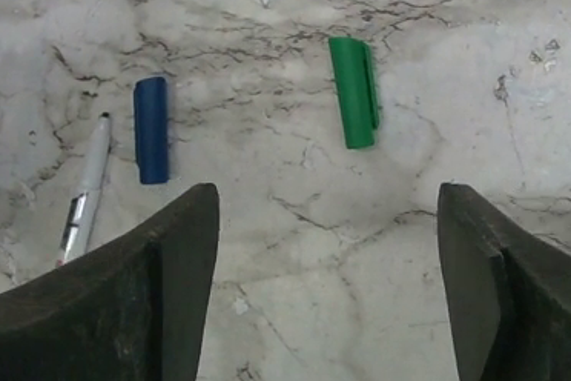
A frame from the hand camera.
### Taking the green cap at (350,56) as the fixed target, in which direction, right or left, must the blue cap at (149,91) travel within the frame?
Right.

### Is the green cap at (350,56) narrow enough for a parallel gripper with a 28 millimetres stroke? (yes/no)
Yes.

